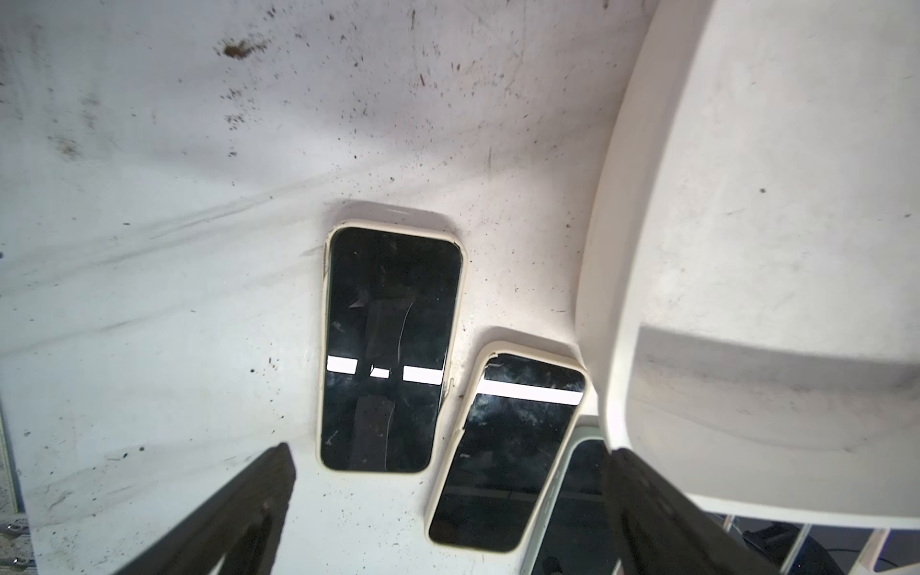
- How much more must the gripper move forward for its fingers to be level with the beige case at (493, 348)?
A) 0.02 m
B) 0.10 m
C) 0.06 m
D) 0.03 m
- B)
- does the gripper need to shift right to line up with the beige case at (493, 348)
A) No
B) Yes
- B)
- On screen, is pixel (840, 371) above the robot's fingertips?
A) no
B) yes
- B)
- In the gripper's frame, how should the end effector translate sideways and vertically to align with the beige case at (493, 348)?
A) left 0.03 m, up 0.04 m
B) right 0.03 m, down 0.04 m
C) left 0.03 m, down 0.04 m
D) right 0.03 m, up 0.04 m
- B)
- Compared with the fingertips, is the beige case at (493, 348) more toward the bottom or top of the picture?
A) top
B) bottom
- A)
